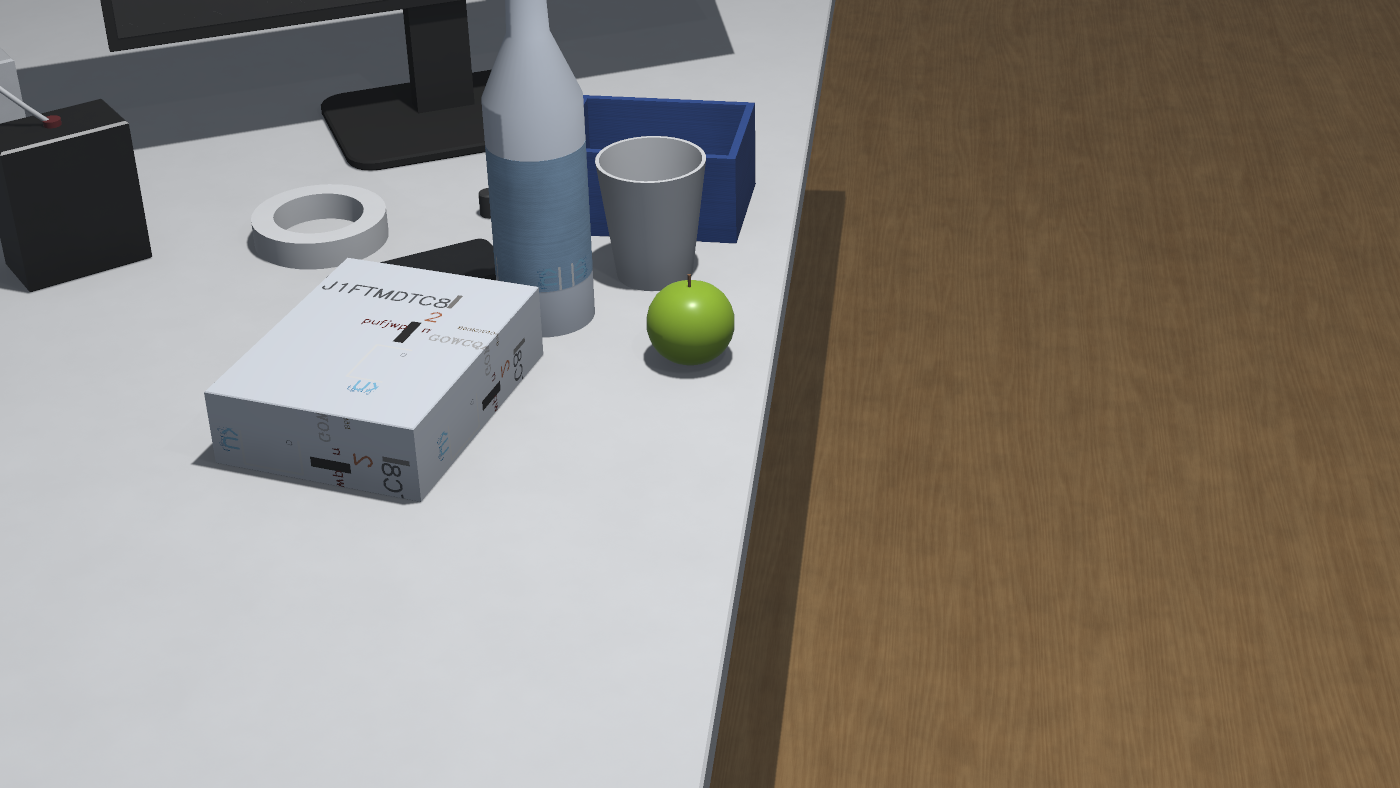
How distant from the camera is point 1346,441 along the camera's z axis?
3.117m

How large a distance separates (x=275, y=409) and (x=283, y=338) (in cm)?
9.2

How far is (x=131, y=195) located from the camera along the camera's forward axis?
5.674 feet

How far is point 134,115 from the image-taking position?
79.67 inches

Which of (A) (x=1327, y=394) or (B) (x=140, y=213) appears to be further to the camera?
(A) (x=1327, y=394)

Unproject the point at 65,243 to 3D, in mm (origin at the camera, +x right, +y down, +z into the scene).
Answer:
(-518, -123, 1714)

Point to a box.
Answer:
(376, 378)

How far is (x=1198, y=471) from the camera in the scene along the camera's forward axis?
120.35 inches

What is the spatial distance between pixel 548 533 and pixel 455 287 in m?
0.260

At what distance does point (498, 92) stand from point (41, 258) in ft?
1.428

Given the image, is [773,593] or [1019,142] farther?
[1019,142]

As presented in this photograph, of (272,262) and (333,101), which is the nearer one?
(272,262)

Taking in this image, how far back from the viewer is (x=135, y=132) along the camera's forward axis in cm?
198.9

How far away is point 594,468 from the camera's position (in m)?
1.473

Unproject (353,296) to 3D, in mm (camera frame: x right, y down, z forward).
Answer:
(-260, -73, 1573)

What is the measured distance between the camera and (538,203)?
157.5cm

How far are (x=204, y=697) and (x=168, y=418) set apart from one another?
0.335 meters

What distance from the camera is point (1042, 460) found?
3.091m
